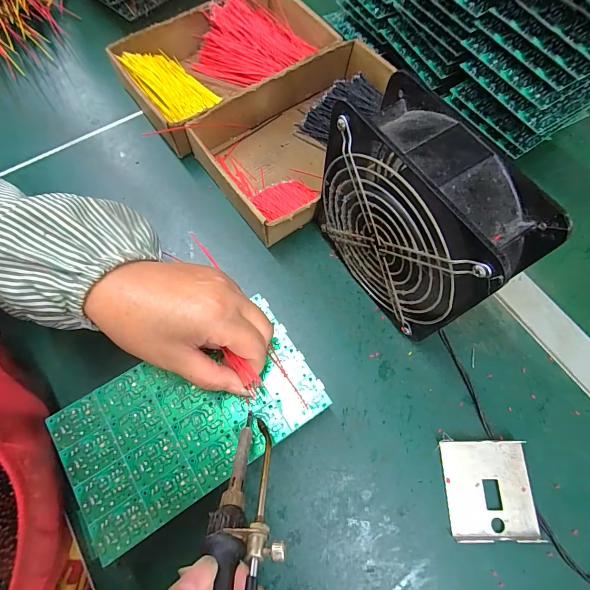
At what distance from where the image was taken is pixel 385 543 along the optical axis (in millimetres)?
253

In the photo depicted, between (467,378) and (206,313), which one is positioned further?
(467,378)

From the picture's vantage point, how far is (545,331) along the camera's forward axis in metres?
0.32

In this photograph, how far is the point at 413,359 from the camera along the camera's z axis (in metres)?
0.30

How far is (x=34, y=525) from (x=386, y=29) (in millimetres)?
575

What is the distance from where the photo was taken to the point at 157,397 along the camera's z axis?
0.25m

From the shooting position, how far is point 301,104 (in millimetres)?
407

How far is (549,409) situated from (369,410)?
15.5 centimetres

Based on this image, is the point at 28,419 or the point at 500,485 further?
the point at 500,485

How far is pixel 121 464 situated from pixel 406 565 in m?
0.22

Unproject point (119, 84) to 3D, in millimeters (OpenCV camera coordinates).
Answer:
(-222, -266, 430)

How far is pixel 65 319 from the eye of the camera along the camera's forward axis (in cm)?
21.5

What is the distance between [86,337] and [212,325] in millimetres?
190

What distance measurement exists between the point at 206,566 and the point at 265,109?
1.329 feet

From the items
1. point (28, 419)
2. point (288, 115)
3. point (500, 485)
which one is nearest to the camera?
point (28, 419)

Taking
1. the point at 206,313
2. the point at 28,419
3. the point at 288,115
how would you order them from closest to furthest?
the point at 206,313, the point at 28,419, the point at 288,115

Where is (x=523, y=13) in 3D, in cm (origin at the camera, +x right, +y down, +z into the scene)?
(20.3, -25.1, 30.1)

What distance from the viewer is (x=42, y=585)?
19.9 cm

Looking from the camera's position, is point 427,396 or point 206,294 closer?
point 206,294

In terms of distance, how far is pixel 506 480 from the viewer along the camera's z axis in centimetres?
26.6

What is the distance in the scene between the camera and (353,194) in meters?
0.25

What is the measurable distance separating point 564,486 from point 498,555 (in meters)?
0.08

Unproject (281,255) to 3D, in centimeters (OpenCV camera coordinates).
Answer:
(-1.3, -3.9, 33.8)
